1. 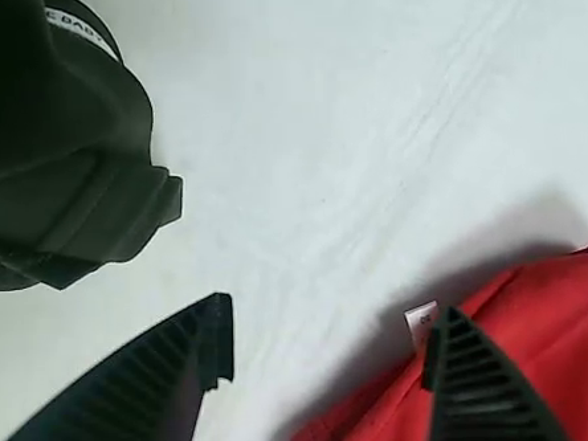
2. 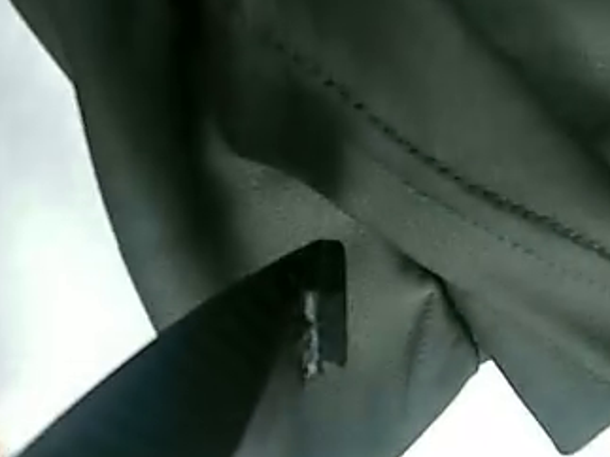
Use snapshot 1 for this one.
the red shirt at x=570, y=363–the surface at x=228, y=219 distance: 14.7 centimeters
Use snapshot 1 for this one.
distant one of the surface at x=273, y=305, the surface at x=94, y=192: the surface at x=273, y=305
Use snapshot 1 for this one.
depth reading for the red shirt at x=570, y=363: 24.9 centimeters
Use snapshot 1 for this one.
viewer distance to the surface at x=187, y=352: 11.2 centimeters
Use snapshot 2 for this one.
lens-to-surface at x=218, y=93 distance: 13.7 centimeters
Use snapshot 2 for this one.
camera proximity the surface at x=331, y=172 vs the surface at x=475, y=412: the surface at x=331, y=172
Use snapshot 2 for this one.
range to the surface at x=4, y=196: 15.9 centimeters
